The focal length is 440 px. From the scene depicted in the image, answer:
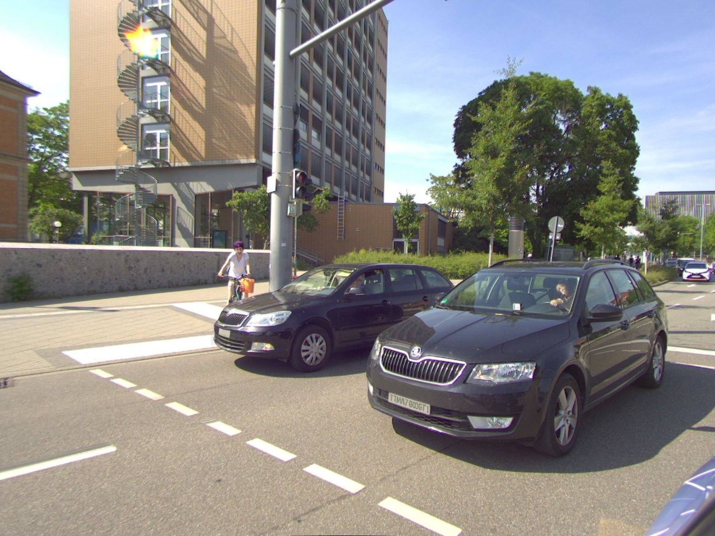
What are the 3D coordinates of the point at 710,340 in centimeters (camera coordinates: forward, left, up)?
(839, -648, -127)

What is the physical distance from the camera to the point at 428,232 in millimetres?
35004

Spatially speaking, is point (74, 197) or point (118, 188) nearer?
point (118, 188)

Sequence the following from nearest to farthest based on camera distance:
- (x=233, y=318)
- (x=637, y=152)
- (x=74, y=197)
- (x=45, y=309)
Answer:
(x=233, y=318) < (x=45, y=309) < (x=637, y=152) < (x=74, y=197)

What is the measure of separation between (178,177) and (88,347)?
30.0 metres

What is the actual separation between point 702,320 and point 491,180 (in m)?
6.22

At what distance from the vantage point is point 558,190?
42.5 m

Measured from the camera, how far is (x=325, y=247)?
35.3m

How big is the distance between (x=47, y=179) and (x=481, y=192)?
5602cm

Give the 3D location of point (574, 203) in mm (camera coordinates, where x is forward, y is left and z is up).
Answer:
(39397, -18899, 5393)

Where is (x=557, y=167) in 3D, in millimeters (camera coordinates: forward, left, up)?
(48670, -21626, 10467)

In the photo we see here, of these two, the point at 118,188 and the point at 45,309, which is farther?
the point at 118,188

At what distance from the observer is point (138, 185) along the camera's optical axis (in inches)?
1388

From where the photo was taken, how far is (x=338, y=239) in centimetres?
3510

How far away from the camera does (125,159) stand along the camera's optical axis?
3521cm

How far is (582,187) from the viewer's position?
135ft

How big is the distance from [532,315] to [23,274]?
1220 centimetres

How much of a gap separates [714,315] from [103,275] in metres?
17.3

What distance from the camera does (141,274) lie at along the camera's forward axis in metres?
14.4

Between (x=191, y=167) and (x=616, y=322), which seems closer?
(x=616, y=322)

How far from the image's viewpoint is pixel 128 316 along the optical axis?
374 inches

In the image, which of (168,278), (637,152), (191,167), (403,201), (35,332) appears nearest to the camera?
(35,332)

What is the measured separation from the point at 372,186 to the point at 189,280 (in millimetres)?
51110
